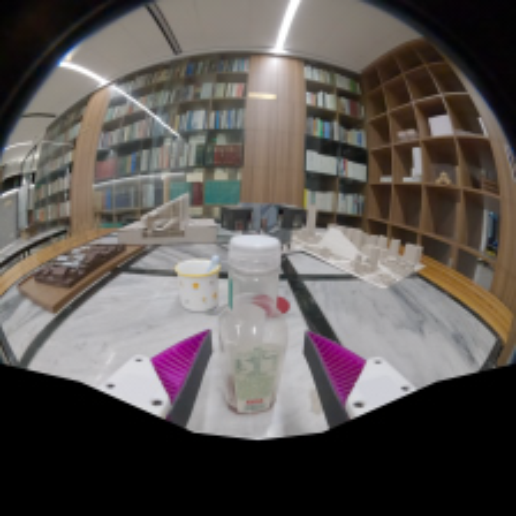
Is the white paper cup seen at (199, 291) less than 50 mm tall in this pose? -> no
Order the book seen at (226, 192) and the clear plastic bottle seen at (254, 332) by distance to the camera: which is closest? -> the clear plastic bottle
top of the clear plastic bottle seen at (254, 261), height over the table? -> 204 mm
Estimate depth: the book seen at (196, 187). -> 2283 mm
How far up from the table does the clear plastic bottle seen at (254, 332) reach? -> 158 mm
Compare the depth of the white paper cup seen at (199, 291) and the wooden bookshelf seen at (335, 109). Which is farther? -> the wooden bookshelf
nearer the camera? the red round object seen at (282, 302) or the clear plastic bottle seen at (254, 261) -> the clear plastic bottle
